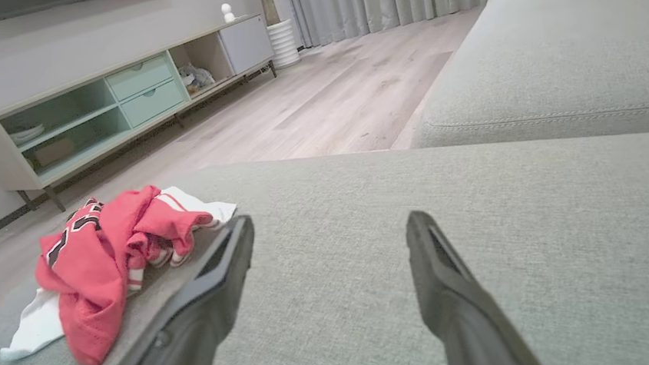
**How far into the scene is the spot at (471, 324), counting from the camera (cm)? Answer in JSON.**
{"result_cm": 7.2}

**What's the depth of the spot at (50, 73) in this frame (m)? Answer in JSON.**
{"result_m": 2.059}

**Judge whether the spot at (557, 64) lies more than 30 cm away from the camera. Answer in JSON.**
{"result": true}

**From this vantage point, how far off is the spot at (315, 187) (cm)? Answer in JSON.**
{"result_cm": 37.4}

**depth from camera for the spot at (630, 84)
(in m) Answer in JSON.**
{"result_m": 0.438}

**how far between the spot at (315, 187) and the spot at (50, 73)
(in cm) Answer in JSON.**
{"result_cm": 232.5}

